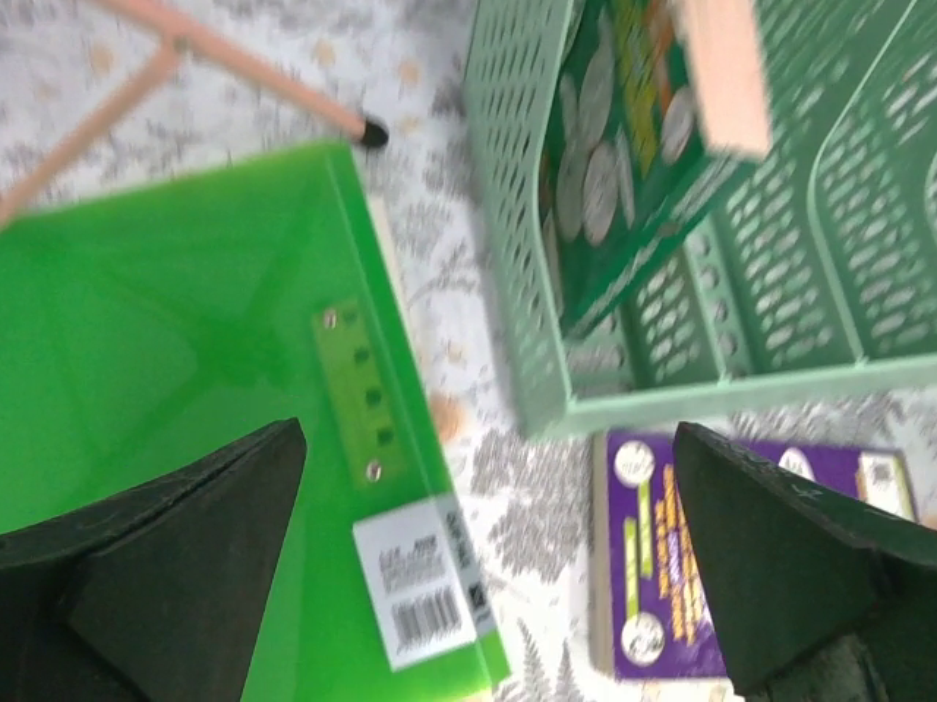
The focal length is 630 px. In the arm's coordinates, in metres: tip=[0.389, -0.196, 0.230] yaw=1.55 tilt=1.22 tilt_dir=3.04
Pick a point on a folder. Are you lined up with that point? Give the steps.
Folder: pixel (148, 366)
Spot straight below the gripper: (421, 511)
Gap right in the image: about -0.147 m
Gap up in the image: about 0.075 m
Image right, in the arm's axes = (cos(yaw), sin(yaw)) = (cos(1.55), sin(1.55)) = (0.021, 1.000)
Image up, in the arm's axes = (-sin(yaw), cos(yaw)) = (-1.000, 0.021)
Move = gap right * image right + gap up * image up = -0.147 * (0.021, 1.000) + 0.075 * (-1.000, 0.021) = (-0.078, -0.145) m
Goal = tip + move = (0.389, -0.196) + (-0.078, -0.145) = (0.311, -0.341) m
Distance to move = sqrt((-0.078)^2 + (-0.145)^2) = 0.165 m
Lined up (within 0.02 m)? 0.165 >= 0.02, so no
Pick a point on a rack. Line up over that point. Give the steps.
Rack: pixel (896, 220)
Spot straight below the gripper: (421, 511)
Gap right in the image: about 0.283 m
Gap up in the image: about 0.176 m
Image right, in the arm's axes = (cos(yaw), sin(yaw)) = (cos(1.55), sin(1.55)) = (0.021, 1.000)
Image up, in the arm's axes = (-sin(yaw), cos(yaw)) = (-1.000, 0.021)
Move = gap right * image right + gap up * image up = 0.283 * (0.021, 1.000) + 0.176 * (-1.000, 0.021) = (-0.170, 0.287) m
Goal = tip + move = (0.389, -0.196) + (-0.170, 0.287) = (0.219, 0.091) m
Distance to move = sqrt((-0.170)^2 + 0.287^2) = 0.334 m
Lined up before the move (within 0.02 m)? 0.334 >= 0.02, so no
